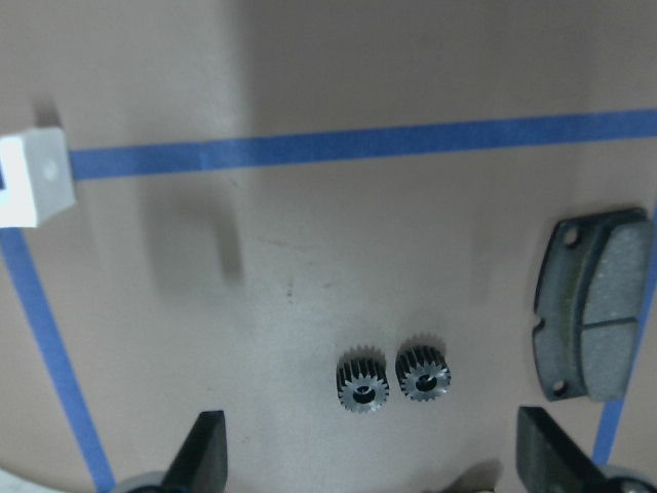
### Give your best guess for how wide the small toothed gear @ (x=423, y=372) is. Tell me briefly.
Measured across, the small toothed gear @ (x=423, y=372) comes to 2.1 cm.

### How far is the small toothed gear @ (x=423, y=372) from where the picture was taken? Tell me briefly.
In this image, the depth of the small toothed gear @ (x=423, y=372) is roughly 19.6 cm.

